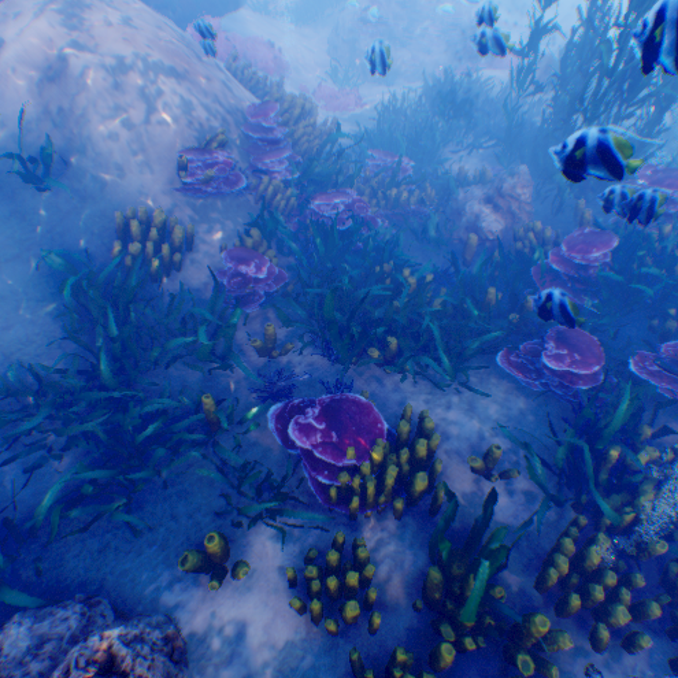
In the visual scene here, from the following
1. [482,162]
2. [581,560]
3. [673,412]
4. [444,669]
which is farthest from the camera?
[482,162]

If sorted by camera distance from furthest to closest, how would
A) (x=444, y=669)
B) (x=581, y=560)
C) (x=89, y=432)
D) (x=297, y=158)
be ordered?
(x=297, y=158)
(x=89, y=432)
(x=581, y=560)
(x=444, y=669)

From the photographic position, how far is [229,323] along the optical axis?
629cm

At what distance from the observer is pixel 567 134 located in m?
10.3

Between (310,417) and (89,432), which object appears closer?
(310,417)

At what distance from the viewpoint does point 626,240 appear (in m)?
8.04

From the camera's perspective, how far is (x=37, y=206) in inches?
292

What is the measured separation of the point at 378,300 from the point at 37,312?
5.15 m

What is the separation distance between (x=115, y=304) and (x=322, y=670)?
5.36 metres

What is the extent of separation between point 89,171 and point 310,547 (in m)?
7.14

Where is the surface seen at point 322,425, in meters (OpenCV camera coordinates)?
(-0.18, 1.01, 4.98)

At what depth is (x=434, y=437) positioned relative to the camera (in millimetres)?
5018

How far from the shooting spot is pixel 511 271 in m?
8.30

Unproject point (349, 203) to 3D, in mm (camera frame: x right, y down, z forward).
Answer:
(243, -2757, 9245)

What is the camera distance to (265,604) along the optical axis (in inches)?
164

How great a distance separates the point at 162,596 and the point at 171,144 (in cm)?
742

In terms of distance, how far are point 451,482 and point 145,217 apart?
20.1 ft

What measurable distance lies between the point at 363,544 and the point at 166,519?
223cm

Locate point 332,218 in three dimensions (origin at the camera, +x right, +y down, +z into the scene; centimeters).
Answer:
(-12, -240, 906)

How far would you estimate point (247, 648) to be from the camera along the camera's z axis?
12.8ft

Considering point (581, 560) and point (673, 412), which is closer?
point (581, 560)

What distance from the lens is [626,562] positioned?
181 inches

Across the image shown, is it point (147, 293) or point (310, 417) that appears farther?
point (147, 293)
